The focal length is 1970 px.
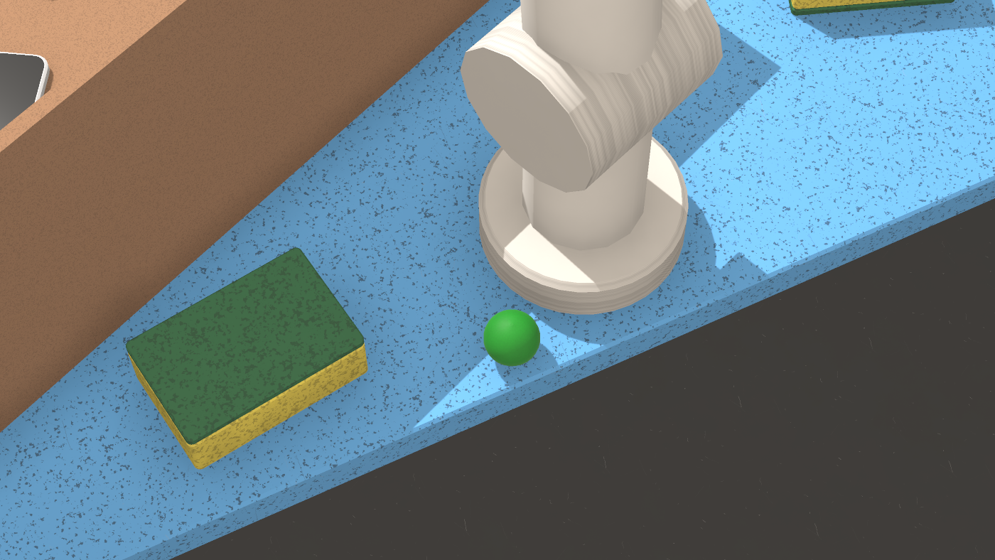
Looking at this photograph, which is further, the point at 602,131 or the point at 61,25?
the point at 61,25

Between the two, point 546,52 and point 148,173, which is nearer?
point 546,52

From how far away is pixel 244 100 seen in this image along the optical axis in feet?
3.656

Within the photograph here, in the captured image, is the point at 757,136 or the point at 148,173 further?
the point at 757,136

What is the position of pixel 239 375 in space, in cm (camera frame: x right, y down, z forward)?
(-14.4, 5.3, 110.2)

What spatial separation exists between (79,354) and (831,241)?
0.451 meters

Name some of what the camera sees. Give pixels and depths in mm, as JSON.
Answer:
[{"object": "sponge", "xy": [248, 357], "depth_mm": 1107}]

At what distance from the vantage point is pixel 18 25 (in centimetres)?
126.8

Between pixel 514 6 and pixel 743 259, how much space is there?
233 millimetres

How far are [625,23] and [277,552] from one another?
4.011 feet

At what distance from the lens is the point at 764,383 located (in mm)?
2174

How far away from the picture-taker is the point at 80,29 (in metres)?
1.266

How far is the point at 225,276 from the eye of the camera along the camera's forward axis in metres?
1.180

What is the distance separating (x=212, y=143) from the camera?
1116 mm

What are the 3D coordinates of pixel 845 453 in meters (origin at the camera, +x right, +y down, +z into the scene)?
(0.376, 0.188, 2.132)

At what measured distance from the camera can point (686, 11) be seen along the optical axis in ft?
3.338

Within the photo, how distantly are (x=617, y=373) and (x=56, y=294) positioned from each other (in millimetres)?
1162

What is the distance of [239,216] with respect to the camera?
1195 millimetres
